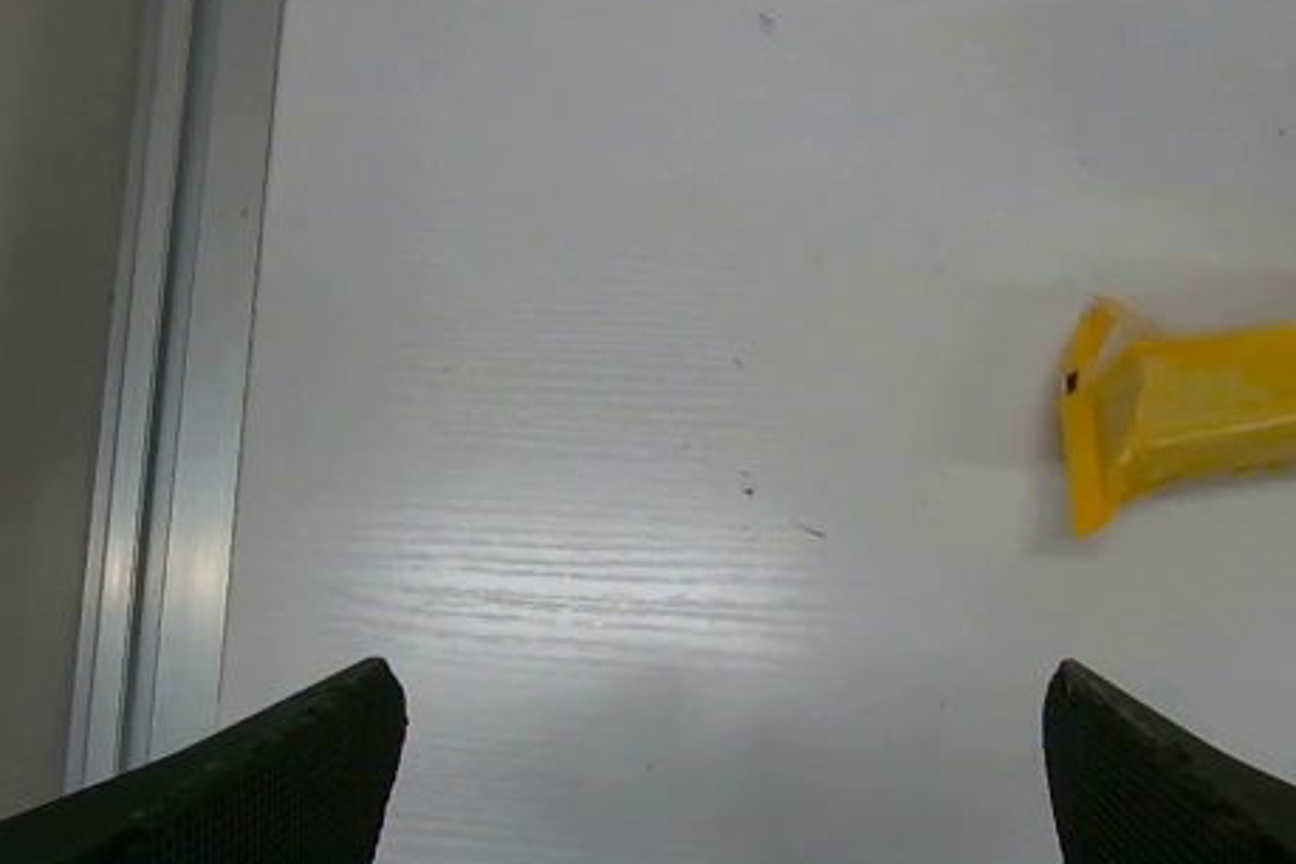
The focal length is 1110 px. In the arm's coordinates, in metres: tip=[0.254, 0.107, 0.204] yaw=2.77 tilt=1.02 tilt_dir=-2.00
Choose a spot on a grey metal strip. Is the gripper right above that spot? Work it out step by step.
Grey metal strip: at (179, 360)
Going straight down, the gripper lands at: (687, 694)
Gap right in the image ≈ -0.156 m
Gap up in the image ≈ 0.099 m
Image right, in the arm's axes = (cos(yaw), sin(yaw)) = (cos(2.77), sin(2.77)) = (-0.932, 0.363)
Image up, in the arm's axes = (-sin(yaw), cos(yaw)) = (-0.363, -0.932)
Move = gap right * image right + gap up * image up = -0.156 * (-0.932, 0.363) + 0.099 * (-0.363, -0.932) = (0.109, -0.149) m
New position = tip + move = (0.254, 0.107) + (0.109, -0.149) = (0.363, -0.042) m
Length of the move = sqrt(0.109^2 + (-0.149)^2) = 0.185 m
Lined up (within 0.02 m)? 0.185 >= 0.02, so no
